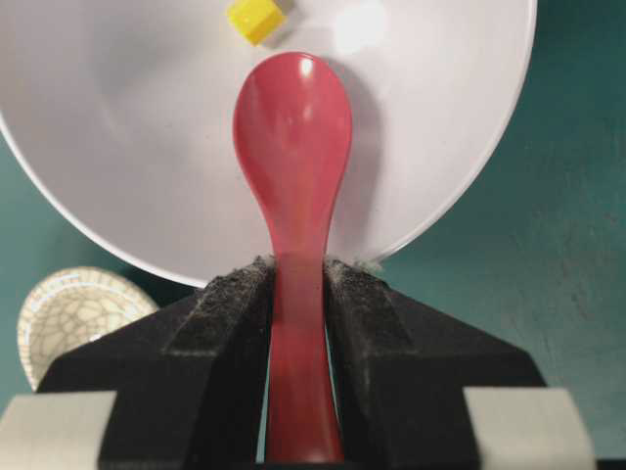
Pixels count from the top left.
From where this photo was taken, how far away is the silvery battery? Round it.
not in the image
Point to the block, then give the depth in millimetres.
257,17, 193 mm
